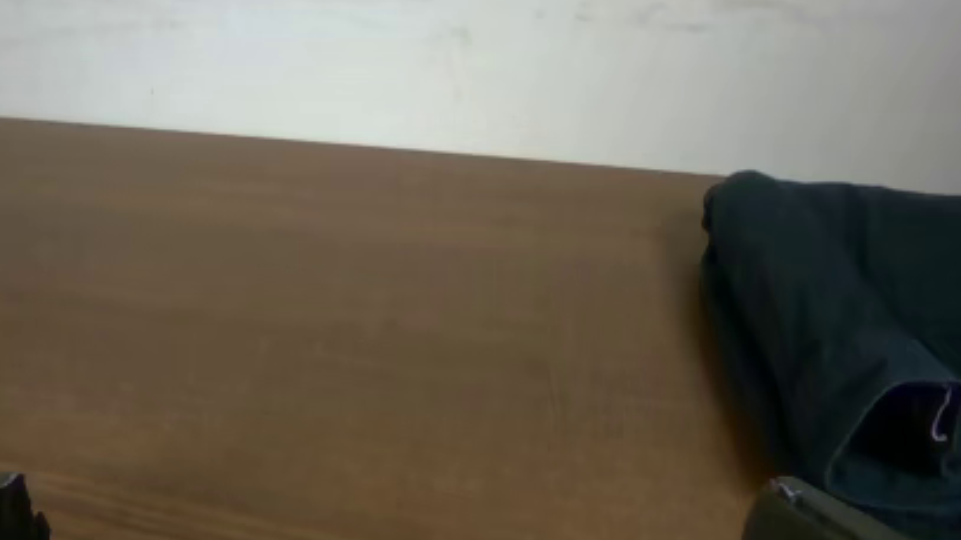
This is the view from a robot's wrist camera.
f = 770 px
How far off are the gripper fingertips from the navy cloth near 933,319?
I'd put it at 14.4in.
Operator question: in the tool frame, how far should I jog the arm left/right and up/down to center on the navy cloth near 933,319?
Move the gripper 10.0in right and 4.5in down.
